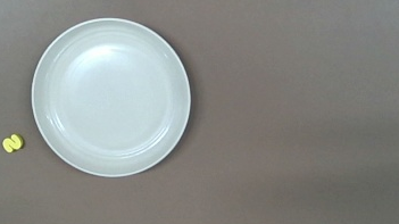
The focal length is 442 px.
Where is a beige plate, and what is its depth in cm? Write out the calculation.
Position in the image: (111, 99)
Opposite edges: (31, 97), (191, 97)
Size in pixels = 191 - 31 = 160 px
True size ~ 20.1 cm
Distance = focal length * true size / size in pixels = 442 * 20.1 / 160 = 55.5 cm
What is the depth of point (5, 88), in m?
0.58
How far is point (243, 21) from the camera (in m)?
0.55
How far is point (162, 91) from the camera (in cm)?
56.0
